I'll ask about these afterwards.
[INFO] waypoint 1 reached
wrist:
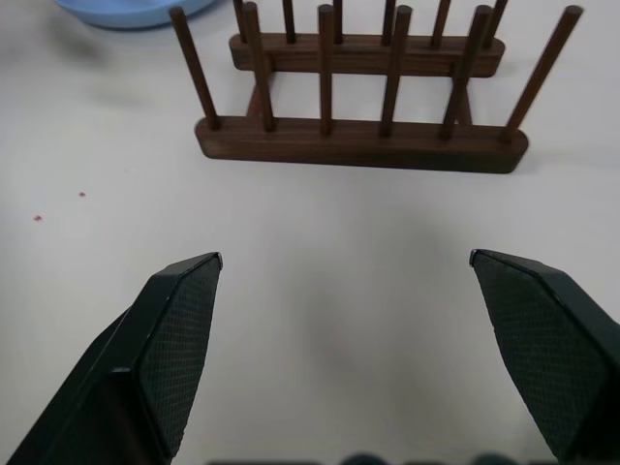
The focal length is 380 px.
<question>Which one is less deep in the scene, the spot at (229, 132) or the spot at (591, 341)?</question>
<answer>The spot at (591, 341)</answer>
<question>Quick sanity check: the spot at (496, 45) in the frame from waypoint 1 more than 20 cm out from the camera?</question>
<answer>Yes</answer>
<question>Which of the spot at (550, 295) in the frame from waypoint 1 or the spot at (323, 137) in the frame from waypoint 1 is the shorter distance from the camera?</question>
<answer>The spot at (550, 295) in the frame from waypoint 1</answer>
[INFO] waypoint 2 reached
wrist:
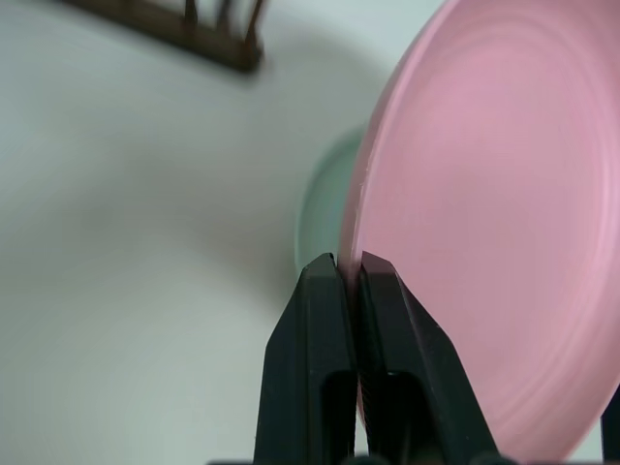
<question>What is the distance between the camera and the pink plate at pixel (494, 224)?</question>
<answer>15.3 cm</answer>
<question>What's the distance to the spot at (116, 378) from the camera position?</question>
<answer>19.3 cm</answer>
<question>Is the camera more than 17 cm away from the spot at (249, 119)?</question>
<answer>Yes</answer>
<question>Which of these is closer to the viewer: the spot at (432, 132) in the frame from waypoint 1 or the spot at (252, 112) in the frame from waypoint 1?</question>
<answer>The spot at (432, 132) in the frame from waypoint 1</answer>
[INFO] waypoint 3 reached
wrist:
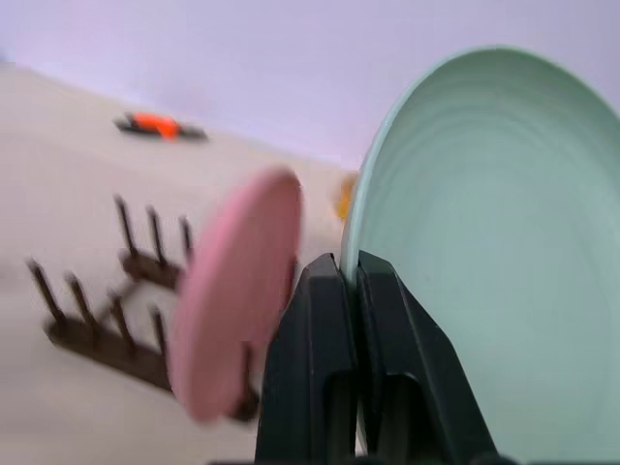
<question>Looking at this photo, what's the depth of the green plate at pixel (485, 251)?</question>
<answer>14.5 cm</answer>
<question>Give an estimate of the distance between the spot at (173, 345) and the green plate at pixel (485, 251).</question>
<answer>15.1 cm</answer>
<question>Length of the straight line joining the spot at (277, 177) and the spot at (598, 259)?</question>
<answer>17.6 cm</answer>
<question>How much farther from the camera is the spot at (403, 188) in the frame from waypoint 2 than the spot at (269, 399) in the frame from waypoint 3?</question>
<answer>6.1 cm</answer>
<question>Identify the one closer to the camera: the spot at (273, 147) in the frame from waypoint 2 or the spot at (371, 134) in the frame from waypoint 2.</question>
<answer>The spot at (371, 134) in the frame from waypoint 2</answer>
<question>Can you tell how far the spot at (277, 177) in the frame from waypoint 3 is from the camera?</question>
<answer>24.9 cm</answer>
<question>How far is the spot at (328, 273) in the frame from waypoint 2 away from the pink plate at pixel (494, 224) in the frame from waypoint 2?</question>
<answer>10.2 cm</answer>
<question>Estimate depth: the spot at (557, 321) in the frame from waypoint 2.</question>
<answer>18.1 cm</answer>
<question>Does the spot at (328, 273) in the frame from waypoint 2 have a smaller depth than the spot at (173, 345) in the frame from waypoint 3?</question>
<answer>Yes</answer>
